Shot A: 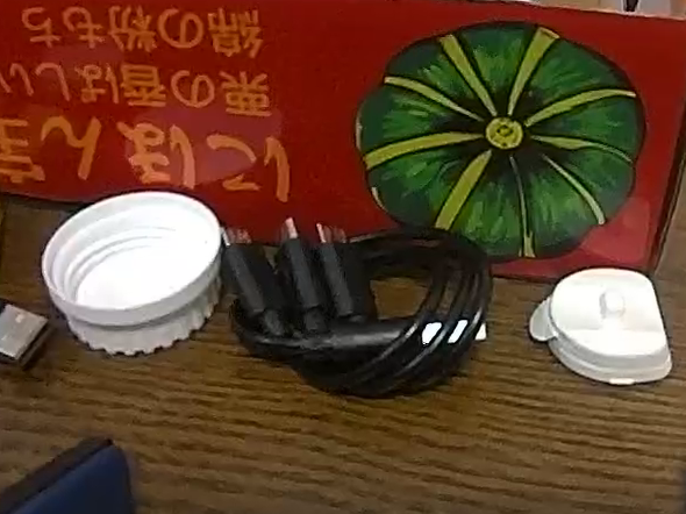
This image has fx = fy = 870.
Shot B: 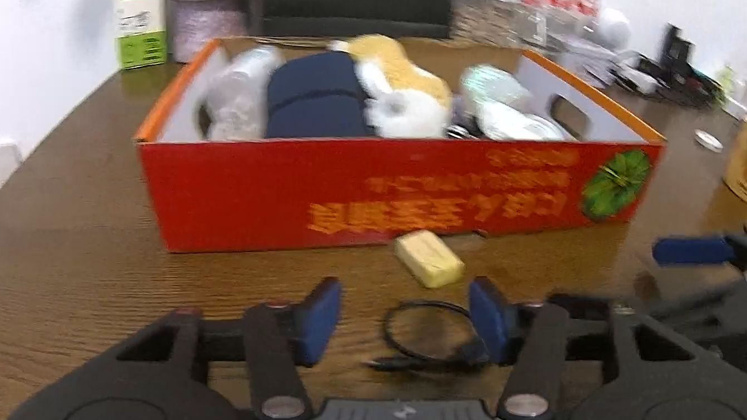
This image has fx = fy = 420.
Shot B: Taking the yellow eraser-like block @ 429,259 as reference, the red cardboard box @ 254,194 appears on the left side in the photo.
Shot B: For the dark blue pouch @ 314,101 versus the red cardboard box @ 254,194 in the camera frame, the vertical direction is up.
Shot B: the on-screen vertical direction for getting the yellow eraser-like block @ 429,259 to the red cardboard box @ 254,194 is up
